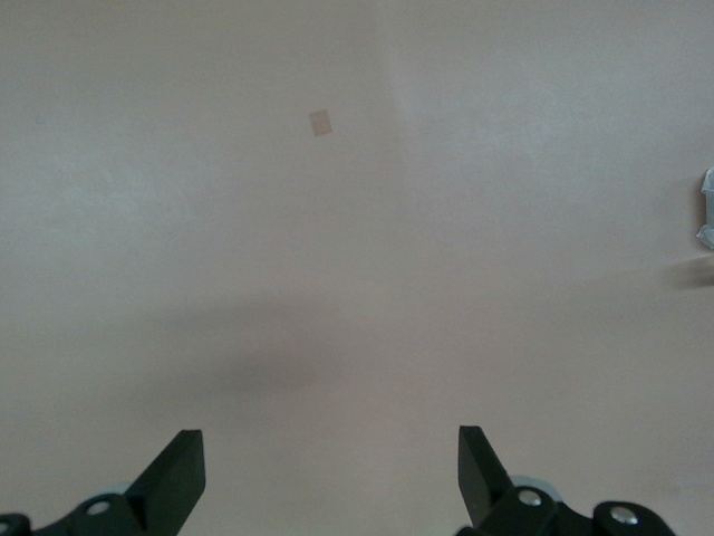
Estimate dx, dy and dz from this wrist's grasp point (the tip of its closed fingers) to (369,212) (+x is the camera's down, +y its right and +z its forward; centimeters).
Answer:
(-14.1, 2.3, 40.7)

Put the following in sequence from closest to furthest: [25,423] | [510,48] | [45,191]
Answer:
[510,48], [45,191], [25,423]

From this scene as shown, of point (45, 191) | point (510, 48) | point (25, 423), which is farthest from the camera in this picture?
point (25, 423)

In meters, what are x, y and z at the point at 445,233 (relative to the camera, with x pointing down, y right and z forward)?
(-0.051, 0.112, 0.572)

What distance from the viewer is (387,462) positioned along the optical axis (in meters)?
0.622

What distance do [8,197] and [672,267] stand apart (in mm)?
898

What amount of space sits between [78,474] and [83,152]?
0.470 m

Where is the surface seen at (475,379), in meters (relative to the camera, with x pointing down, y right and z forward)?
(0.147, 0.160, 0.599)

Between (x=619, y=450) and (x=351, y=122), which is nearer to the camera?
(x=351, y=122)

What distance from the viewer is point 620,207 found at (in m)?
0.558

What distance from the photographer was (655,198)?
1.821 feet

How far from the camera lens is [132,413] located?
62.5 centimetres

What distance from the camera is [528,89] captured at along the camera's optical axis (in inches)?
21.30

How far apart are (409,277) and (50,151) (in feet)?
1.672

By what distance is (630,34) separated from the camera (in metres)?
0.527

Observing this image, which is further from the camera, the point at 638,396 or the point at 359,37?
the point at 638,396

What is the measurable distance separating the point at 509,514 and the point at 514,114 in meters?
0.541

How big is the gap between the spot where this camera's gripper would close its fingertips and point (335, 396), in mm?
461

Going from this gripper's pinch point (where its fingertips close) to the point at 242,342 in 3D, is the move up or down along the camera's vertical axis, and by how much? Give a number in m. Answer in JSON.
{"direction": "down", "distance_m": 0.035}

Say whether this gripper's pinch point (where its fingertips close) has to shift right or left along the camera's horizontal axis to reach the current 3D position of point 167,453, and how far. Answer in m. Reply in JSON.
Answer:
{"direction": "left", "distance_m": 0.050}

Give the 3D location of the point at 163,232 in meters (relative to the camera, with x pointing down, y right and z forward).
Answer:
(-0.054, -0.267, 0.585)

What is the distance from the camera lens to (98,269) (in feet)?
1.952

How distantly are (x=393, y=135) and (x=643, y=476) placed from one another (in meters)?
0.593

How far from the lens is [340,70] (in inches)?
21.46

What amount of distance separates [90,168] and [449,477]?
0.657 metres

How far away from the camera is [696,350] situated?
1.911 feet
